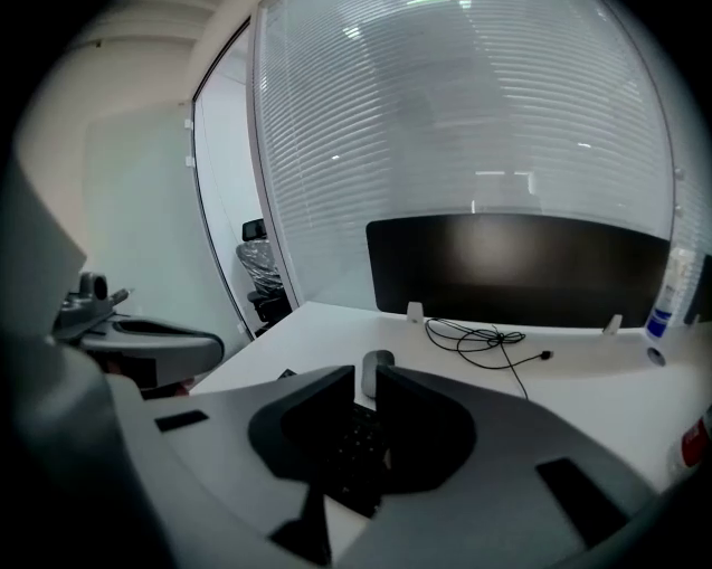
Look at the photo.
the spot at pixel 297,200 depth (millimetres): 491
the spot at pixel 252,145 → the mouse @ 380,358 length (millimetres): 793
distance between the spot at pixel 378,311 and the spot at pixel 515,295 (millimetres): 344
camera depth of the spot at pixel 313,160 (millimetres): 408
distance camera to the mouse @ 380,358 (millimetres): 309
